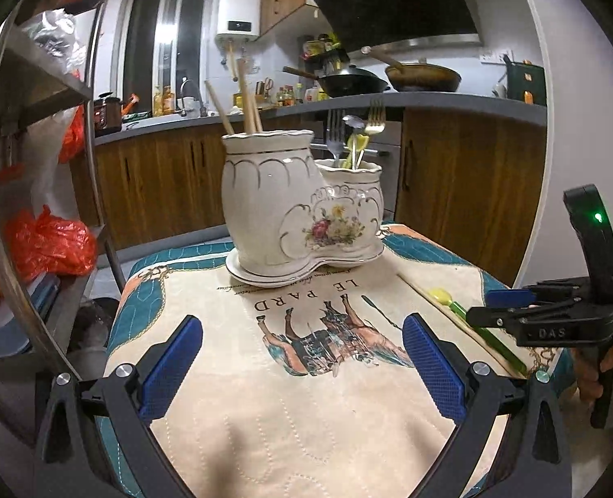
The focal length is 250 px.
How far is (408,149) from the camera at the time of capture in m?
0.63

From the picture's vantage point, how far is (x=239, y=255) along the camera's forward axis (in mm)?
251

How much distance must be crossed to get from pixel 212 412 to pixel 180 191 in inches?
56.63

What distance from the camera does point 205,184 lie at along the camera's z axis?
138.6 centimetres

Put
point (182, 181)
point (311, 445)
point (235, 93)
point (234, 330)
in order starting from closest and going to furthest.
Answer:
point (311, 445) < point (234, 330) < point (182, 181) < point (235, 93)

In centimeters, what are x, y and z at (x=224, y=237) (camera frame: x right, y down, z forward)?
(-53.9, -7.8, 159.1)

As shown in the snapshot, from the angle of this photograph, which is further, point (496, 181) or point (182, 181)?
point (182, 181)

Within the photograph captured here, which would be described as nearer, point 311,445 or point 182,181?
point 311,445

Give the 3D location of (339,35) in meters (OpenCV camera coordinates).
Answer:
(0.213, -1.305, 1.107)

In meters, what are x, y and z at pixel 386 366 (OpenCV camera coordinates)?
(0.059, 0.086, 0.162)

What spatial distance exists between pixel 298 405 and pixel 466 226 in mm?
593

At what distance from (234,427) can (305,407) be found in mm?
46

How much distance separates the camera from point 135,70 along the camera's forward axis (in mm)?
1256

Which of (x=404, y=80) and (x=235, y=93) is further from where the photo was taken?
(x=235, y=93)

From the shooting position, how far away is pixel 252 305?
0.742 ft

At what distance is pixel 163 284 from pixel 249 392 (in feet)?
0.54

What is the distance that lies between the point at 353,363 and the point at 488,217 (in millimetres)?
527

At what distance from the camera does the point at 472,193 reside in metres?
0.50

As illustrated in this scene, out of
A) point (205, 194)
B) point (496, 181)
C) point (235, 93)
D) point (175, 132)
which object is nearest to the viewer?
point (496, 181)

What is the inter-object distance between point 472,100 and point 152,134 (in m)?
1.44

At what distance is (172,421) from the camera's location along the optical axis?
0.11 m

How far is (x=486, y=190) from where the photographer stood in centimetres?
46.2

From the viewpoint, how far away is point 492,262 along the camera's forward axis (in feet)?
1.60
